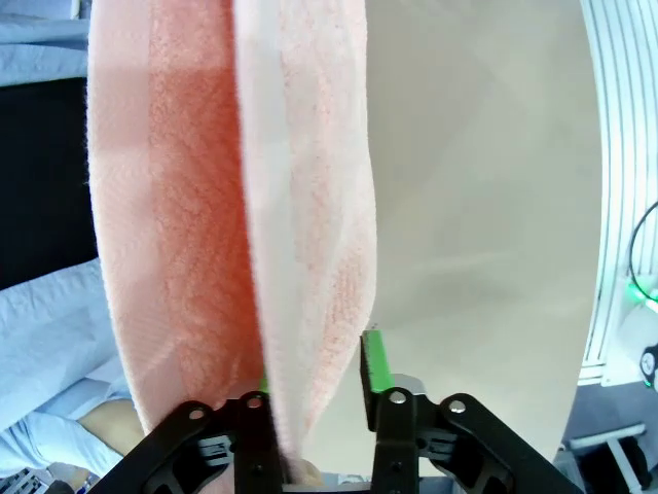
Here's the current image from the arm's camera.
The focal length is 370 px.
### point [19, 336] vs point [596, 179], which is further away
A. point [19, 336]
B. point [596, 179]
B. point [596, 179]

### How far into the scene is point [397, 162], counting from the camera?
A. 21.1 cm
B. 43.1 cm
B. 43.1 cm

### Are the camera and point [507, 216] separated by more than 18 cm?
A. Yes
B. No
A. Yes

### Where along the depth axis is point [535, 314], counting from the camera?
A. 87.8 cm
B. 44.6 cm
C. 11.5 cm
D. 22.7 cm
B. 44.6 cm

